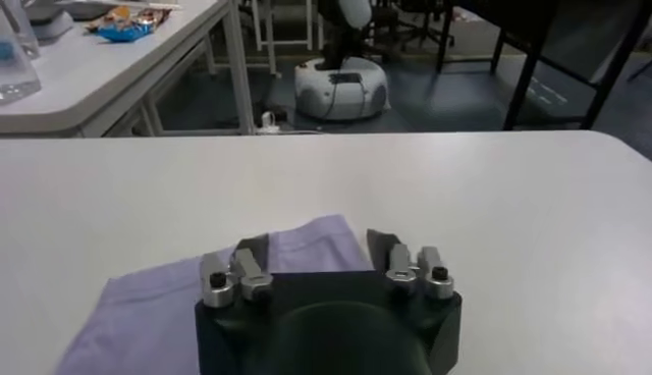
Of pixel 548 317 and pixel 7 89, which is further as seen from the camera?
pixel 7 89

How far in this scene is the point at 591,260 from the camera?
206 millimetres

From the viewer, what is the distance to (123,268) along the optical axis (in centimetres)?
21.3

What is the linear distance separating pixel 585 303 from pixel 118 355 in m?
0.25

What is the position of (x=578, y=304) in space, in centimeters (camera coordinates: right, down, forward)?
(13.7, 6.1, 18.2)

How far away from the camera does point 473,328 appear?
17.2 centimetres

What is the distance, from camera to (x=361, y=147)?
0.32 m

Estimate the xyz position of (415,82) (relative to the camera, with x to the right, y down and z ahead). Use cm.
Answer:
(70.0, -89.9, 271.1)

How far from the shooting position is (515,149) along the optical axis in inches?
12.24

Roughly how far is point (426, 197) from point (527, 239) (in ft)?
0.24

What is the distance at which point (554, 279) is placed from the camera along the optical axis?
195mm

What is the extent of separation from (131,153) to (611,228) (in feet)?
1.28

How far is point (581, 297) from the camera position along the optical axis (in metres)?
0.18

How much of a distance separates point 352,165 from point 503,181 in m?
0.12

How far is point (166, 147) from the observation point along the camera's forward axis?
0.32 meters

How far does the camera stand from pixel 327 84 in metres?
1.95

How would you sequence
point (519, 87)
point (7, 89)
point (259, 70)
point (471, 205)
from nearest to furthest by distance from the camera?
point (471, 205)
point (7, 89)
point (519, 87)
point (259, 70)

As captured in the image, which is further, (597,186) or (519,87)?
(519,87)

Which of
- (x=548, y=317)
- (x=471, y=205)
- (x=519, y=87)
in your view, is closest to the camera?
(x=548, y=317)

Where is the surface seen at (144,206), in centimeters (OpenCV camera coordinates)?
(-14.3, 1.0, 25.8)

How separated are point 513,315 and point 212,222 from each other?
0.20 m

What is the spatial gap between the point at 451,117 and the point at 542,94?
815mm

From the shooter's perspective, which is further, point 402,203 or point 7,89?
point 7,89
